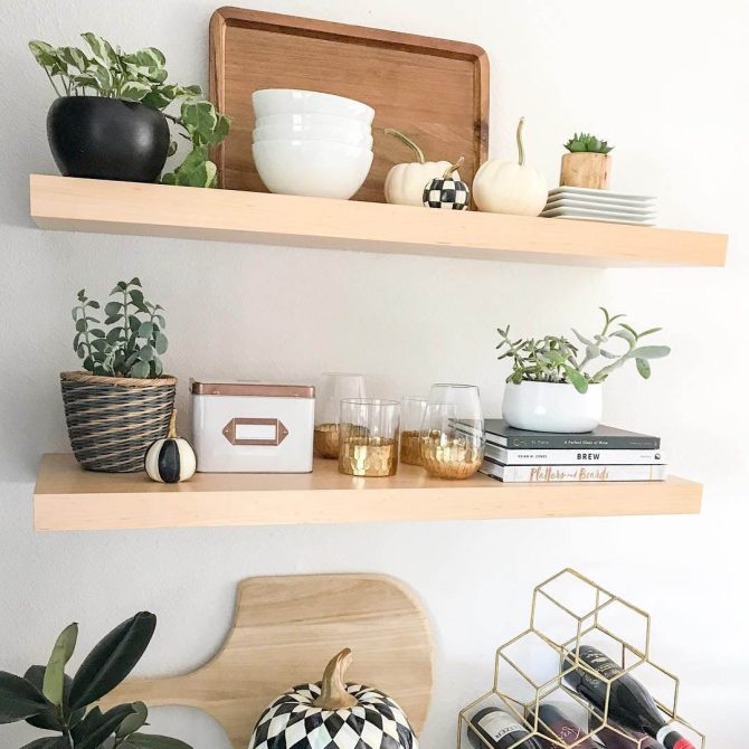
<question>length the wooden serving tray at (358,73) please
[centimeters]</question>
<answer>Around 40.4 cm, longest side.</answer>
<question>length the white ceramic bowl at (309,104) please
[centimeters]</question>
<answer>Around 15.4 cm, longest side.</answer>
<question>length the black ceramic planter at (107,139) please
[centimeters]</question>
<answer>Around 14.8 cm, longest side.</answer>
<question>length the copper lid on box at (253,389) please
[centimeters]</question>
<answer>Around 15.9 cm, longest side.</answer>
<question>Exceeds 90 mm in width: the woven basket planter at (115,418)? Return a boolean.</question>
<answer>True</answer>
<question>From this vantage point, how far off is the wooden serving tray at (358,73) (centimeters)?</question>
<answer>I'd say 180.9 cm.</answer>
